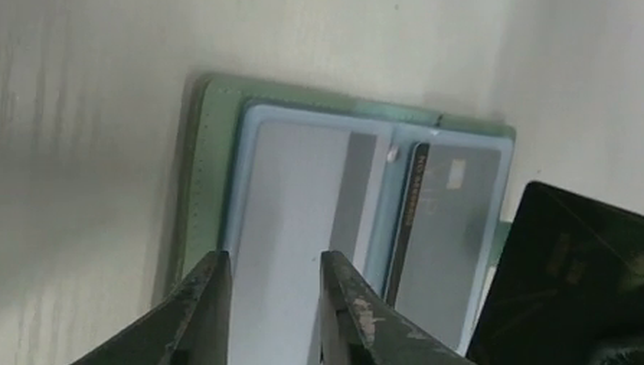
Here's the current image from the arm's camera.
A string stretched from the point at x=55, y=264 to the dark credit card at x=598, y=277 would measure 15.1 cm.
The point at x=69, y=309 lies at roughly 14.9 cm from the camera.
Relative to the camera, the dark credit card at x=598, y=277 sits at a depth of 18.7 cm.
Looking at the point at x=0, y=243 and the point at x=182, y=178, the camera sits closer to the point at x=0, y=243.
